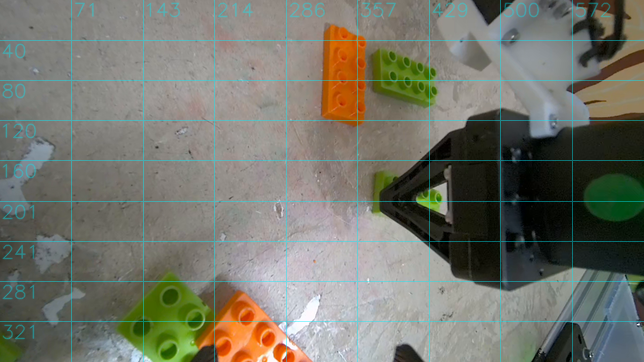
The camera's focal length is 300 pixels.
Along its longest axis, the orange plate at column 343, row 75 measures 2.6 inches.
